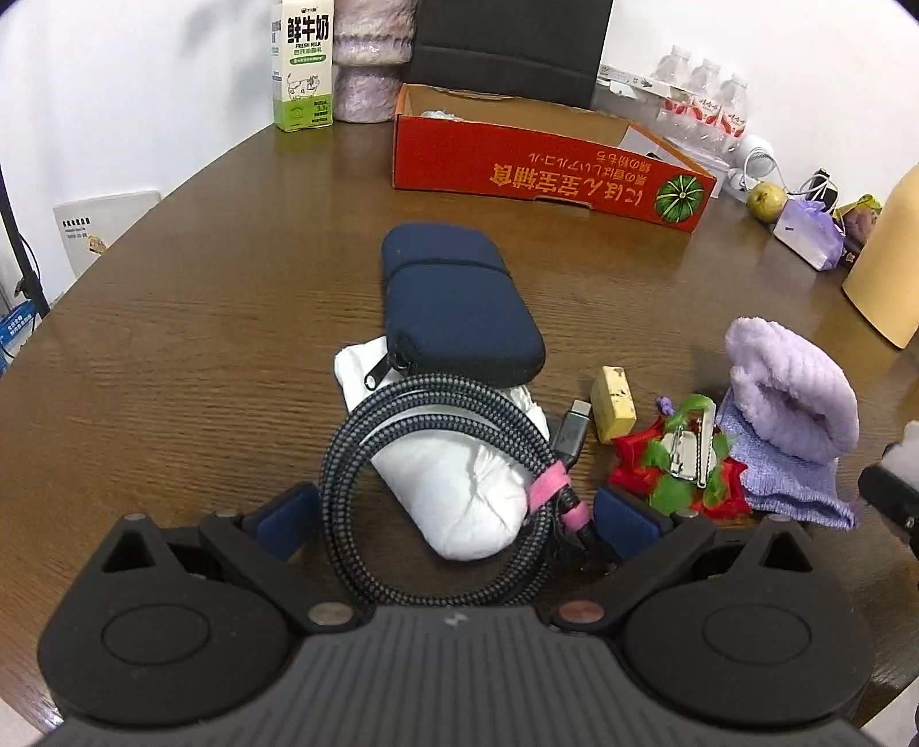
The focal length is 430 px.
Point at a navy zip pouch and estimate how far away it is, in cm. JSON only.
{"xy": [458, 315], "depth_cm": 18.9}
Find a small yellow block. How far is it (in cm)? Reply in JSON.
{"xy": [610, 397], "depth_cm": 18.2}
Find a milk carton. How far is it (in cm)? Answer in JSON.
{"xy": [308, 29], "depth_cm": 39.2}
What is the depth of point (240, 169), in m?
0.38
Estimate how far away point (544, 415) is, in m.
0.20
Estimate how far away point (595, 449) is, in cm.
18.8
